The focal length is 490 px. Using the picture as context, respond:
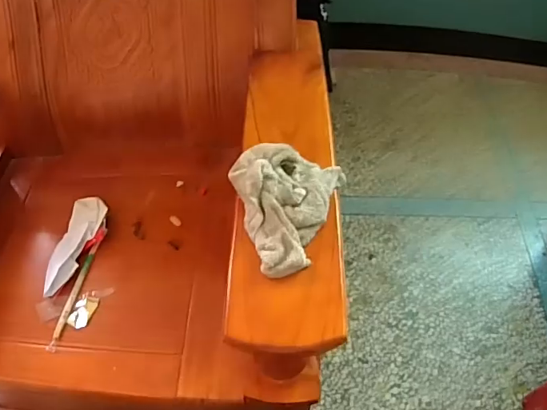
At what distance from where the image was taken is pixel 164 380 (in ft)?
2.205

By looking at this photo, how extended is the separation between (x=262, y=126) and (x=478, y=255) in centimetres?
86.3

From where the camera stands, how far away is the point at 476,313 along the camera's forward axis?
1.162m

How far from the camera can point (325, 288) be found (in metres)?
0.520

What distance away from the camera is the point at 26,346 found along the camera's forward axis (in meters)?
0.706

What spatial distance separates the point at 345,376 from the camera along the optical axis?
1.062m

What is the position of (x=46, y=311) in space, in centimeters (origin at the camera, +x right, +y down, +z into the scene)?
(-38.2, 17.8, 75.5)

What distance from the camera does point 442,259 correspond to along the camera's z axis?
1.278 metres

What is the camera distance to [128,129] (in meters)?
0.974

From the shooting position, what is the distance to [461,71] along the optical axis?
6.538ft

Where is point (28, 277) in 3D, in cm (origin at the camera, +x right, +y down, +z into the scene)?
(-44.6, 13.0, 81.4)

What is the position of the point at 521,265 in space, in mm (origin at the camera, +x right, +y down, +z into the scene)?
(696, 159, 1248)

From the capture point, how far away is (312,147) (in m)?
0.672

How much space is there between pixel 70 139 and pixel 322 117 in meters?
0.568

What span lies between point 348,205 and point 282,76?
67.9 cm
